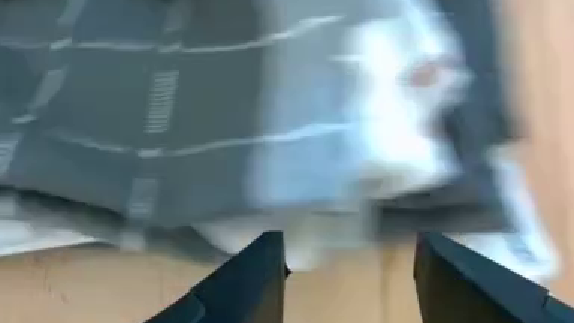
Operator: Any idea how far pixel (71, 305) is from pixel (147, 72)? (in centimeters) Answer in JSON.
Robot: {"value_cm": 7.8}
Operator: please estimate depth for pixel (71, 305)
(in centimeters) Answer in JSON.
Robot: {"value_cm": 15.2}
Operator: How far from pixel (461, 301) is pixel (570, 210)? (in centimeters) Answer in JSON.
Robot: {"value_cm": 10.9}
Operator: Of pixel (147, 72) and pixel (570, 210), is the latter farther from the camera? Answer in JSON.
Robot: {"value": true}
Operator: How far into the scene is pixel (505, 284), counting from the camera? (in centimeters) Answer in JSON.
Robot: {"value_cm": 7.5}
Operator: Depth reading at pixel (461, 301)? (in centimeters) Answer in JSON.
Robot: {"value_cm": 7.8}
